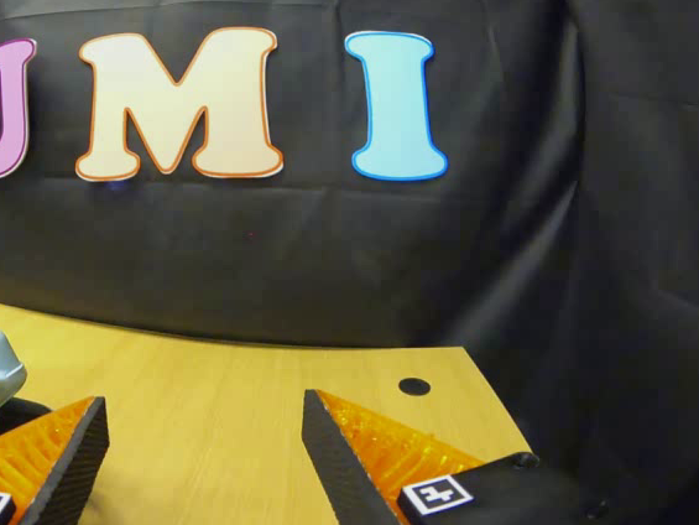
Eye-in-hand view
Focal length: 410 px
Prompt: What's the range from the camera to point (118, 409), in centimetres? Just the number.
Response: 46.6

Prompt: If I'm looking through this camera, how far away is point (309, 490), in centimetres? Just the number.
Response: 41.9

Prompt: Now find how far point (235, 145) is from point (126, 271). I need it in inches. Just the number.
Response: 13.9

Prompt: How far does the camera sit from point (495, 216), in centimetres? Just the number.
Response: 80.9

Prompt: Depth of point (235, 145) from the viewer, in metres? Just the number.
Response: 0.663

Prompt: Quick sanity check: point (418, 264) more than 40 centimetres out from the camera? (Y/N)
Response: Y

